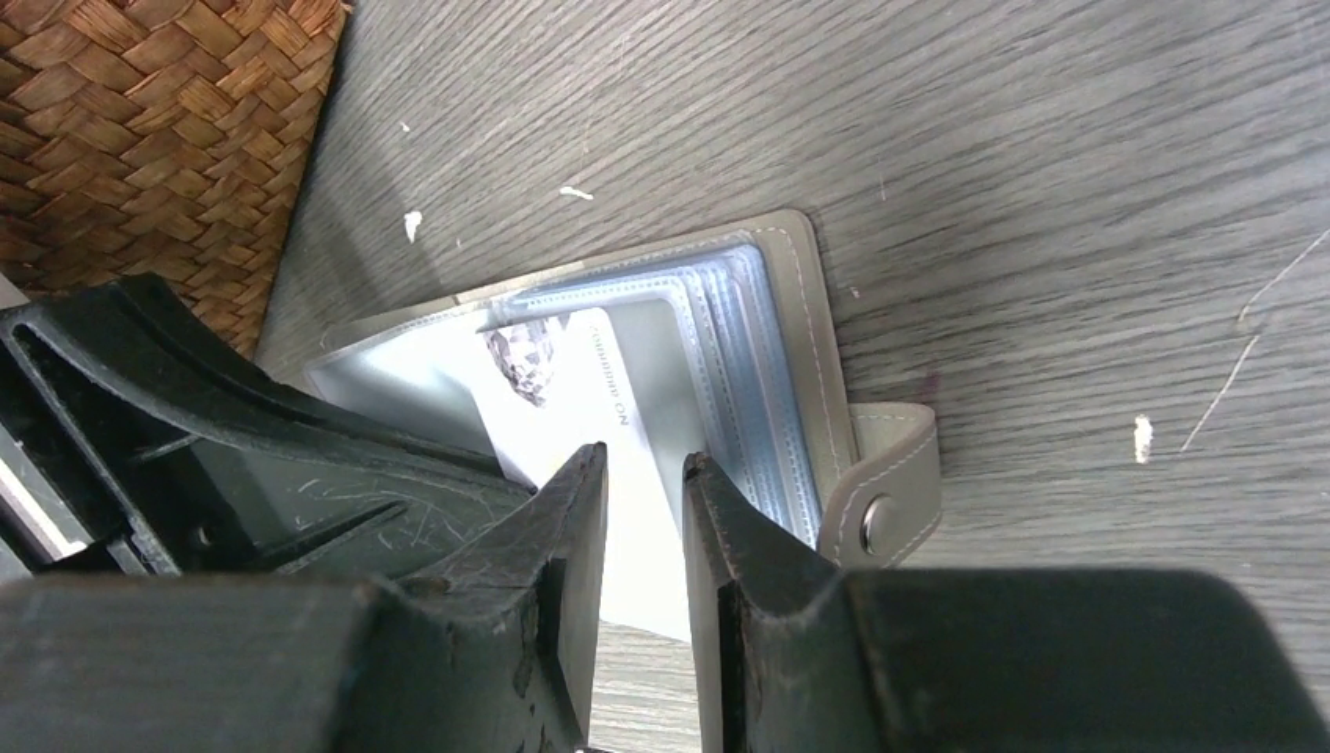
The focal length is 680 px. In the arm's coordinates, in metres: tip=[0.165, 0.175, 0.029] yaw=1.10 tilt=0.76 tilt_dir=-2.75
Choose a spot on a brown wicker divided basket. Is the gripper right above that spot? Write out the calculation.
Brown wicker divided basket: pixel (163, 93)
Where the gripper would land: (659, 455)
Gap right in the picture: about -0.118 m
Gap up in the picture: about 0.076 m
Picture right, in the arm's axes = (cos(yaw), sin(yaw)) = (cos(1.10), sin(1.10)) = (0.454, 0.891)
Picture up, in the arm's axes = (-sin(yaw), cos(yaw)) = (-0.891, 0.454)
Move = gap right * picture right + gap up * picture up = -0.118 * (0.454, 0.891) + 0.076 * (-0.891, 0.454) = (-0.121, -0.071) m
New position = tip + move = (0.165, 0.175) + (-0.121, -0.071) = (0.044, 0.104) m
Length of the move = sqrt((-0.121)^2 + (-0.071)^2) = 0.140 m
Lined up (within 0.02 m)? 0.140 >= 0.02, so no
